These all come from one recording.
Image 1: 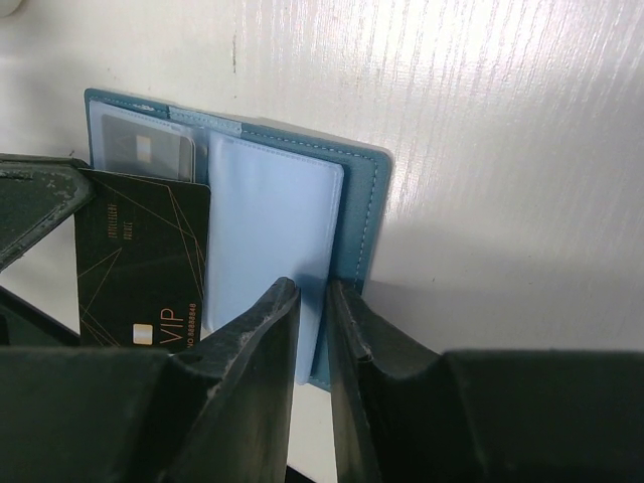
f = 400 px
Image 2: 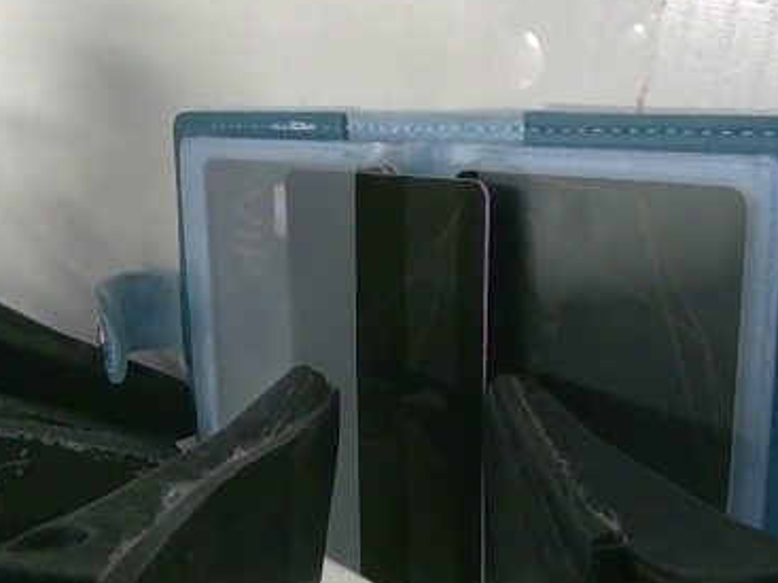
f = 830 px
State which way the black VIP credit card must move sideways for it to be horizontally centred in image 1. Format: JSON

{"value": "right"}

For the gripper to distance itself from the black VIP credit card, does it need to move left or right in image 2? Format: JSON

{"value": "left"}

